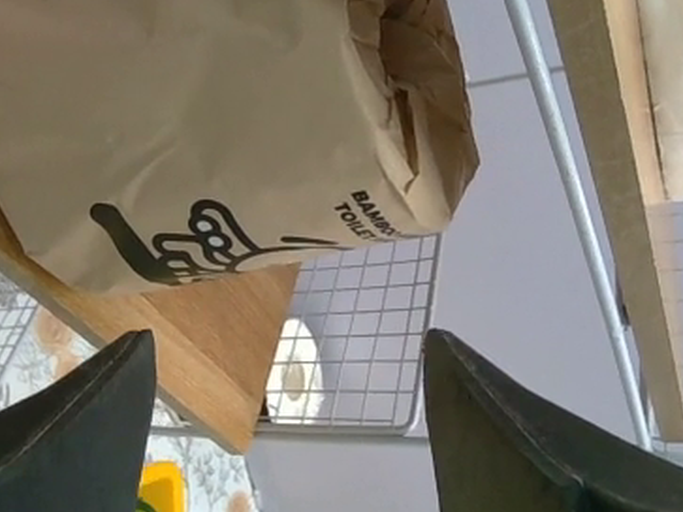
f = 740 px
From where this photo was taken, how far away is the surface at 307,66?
14.9 centimetres
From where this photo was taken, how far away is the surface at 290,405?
61.9 centimetres
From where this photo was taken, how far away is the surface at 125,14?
16.3 centimetres
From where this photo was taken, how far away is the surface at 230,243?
18.1 centimetres
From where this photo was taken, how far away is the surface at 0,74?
18.0 centimetres
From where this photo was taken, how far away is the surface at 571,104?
14.3 centimetres
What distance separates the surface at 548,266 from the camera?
58.4 centimetres
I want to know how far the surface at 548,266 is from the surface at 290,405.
23.7 centimetres
